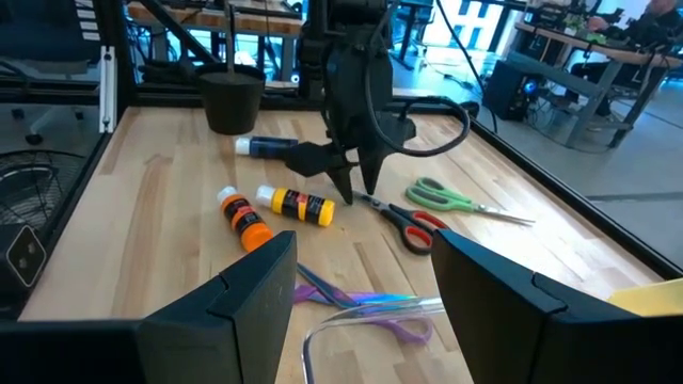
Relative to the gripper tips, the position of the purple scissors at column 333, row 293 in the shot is lower.
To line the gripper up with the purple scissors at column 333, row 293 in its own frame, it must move 16.9 cm down.
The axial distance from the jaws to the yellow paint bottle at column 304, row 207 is 30.3 cm.
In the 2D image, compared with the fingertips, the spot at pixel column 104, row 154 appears higher.
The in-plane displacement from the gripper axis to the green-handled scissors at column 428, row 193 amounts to 12.2 cm right and 13.8 cm down.
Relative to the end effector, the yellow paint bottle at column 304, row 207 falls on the left.
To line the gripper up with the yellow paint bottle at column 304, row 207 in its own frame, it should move 5.6 cm left and 11.7 cm down.
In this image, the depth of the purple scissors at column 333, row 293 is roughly 35.7 cm.
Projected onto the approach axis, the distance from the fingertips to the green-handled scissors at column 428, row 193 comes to 40.5 cm.
